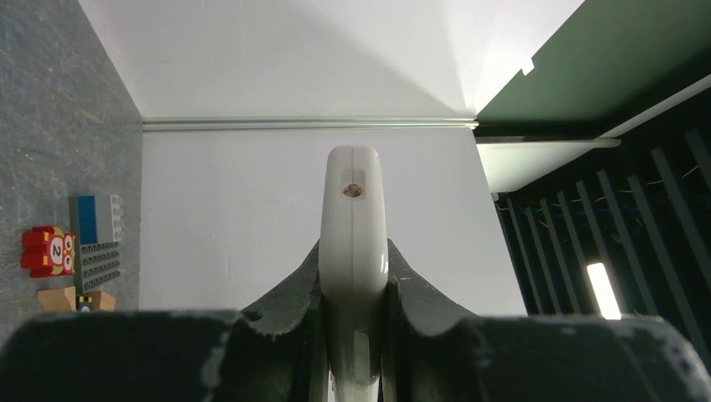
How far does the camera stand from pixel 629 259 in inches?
84.42

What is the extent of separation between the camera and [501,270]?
101.2 cm

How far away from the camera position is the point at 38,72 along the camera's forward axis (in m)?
0.420

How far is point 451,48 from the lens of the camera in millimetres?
819

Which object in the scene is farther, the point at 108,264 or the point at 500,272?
the point at 500,272

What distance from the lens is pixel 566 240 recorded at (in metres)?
2.260

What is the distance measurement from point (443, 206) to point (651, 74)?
1120 millimetres

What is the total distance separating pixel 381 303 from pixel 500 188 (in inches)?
98.53

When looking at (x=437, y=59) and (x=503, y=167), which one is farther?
(x=503, y=167)

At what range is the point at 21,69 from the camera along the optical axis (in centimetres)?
38.8

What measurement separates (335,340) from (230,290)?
2.618 ft

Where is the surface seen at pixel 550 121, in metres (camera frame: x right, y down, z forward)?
(0.897, -0.377, 1.701)

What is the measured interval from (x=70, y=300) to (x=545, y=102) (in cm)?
164.7

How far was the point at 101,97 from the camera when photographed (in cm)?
60.1

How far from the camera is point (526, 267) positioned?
252.7 centimetres

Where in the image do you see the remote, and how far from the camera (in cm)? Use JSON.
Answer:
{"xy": [355, 218], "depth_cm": 9.6}

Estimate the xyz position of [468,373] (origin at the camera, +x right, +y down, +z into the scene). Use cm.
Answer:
(1.0, 1.6, 3.4)

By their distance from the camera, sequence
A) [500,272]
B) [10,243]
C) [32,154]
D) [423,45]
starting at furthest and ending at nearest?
[500,272], [423,45], [32,154], [10,243]
